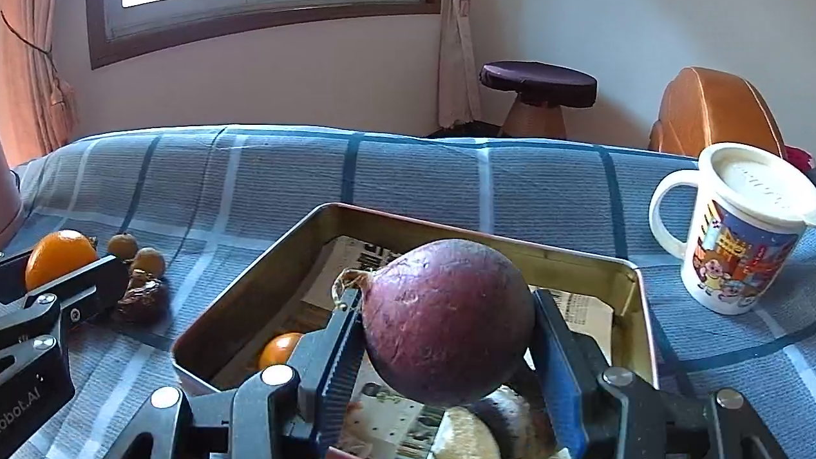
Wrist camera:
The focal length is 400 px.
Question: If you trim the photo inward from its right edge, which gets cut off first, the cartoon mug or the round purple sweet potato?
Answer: The cartoon mug.

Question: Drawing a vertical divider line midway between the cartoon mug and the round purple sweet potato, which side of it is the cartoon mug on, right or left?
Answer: Right.

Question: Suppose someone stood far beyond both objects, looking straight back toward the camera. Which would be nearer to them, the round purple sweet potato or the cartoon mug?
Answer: The cartoon mug.

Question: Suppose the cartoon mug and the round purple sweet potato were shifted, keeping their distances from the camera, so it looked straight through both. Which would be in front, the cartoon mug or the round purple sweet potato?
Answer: The round purple sweet potato.

